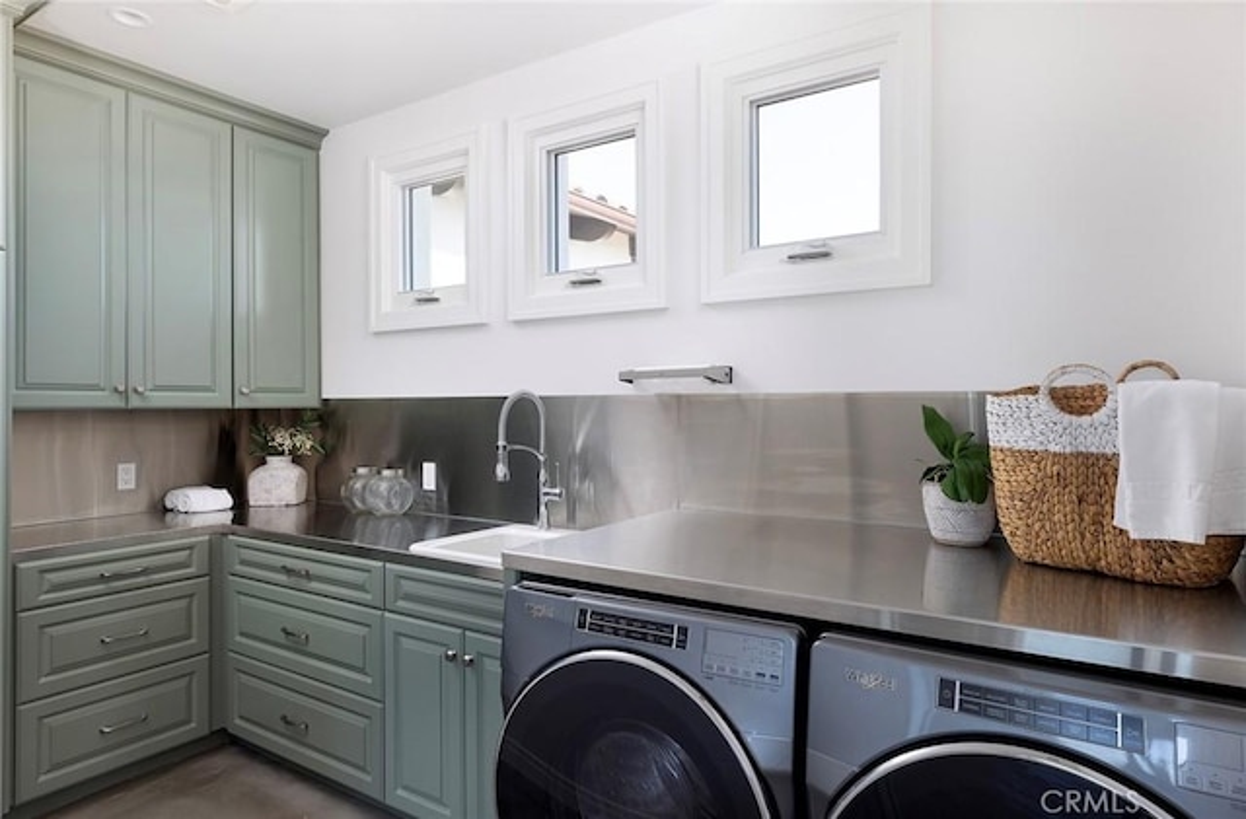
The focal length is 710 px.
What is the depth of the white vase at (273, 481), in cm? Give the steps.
Opposite edges: (246, 481), (308, 481)
Actual span ≈ 26.5 cm
Apparent span = 308 − 246 = 62 px
Distance from the camera = focal length × actual span ÷ apparent span = 710 × 26.5 ÷ 62 = 303.5 cm
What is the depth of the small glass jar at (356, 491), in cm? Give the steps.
Opposite edges: (363, 465), (352, 511)
Actual span ≈ 19.1 cm
Apparent span = √((363 − 352)² + (511 − 465)²) = 47 px
Distance from the camera = focal length × actual span ÷ apparent span = 710 × 19.1 ÷ 47 = 288.5 cm
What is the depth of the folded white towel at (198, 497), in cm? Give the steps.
Opposite edges: (162, 501), (233, 497)
Actual span ≈ 28.8 cm
Apparent span = √((233 − 162)² + (501 − 497)²) = 71 px
Distance from the camera = focal length × actual span ÷ apparent span = 710 × 28.8 ÷ 71 = 288.0 cm
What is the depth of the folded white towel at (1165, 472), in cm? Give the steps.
Opposite edges: (1169, 380), (1161, 540)
Actual span ≈ 27.6 cm
Apparent span = √((1169 − 1161)² + (540 − 380)²) = 160 px
Distance from the camera = focal length × actual span ÷ apparent span = 710 × 27.6 ÷ 160 = 122.5 cm
